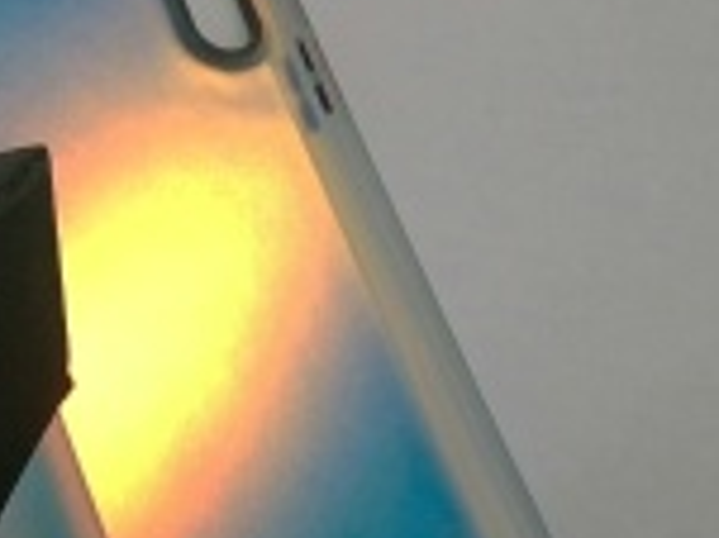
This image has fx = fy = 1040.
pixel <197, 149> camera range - 190 mm
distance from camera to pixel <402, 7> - 225 mm
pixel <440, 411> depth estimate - 193 mm
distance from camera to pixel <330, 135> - 204 mm
